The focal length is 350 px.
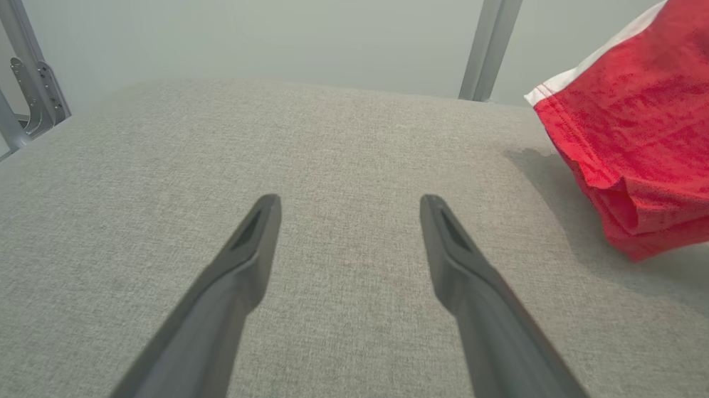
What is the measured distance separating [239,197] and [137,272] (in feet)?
0.270

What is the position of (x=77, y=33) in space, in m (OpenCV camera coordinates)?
(-0.617, -0.368, 0.716)

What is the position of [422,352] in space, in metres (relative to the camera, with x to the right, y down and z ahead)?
(0.035, 0.078, 0.181)

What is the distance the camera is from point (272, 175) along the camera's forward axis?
0.899ft

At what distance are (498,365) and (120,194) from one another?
0.906 feet

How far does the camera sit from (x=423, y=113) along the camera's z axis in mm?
389

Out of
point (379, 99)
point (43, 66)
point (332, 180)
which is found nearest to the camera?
point (332, 180)

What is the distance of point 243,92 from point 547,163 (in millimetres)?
333

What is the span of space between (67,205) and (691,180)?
400 mm

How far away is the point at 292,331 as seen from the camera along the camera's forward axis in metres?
0.183

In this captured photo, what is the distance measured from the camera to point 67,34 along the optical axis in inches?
28.23

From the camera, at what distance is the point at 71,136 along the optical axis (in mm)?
321

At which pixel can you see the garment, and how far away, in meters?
(674,105), 0.207 meters

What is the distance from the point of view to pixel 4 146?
2.328ft

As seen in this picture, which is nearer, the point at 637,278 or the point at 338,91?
the point at 637,278

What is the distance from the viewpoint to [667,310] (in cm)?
20.7

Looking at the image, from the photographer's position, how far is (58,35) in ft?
2.362

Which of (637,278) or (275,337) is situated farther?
(637,278)
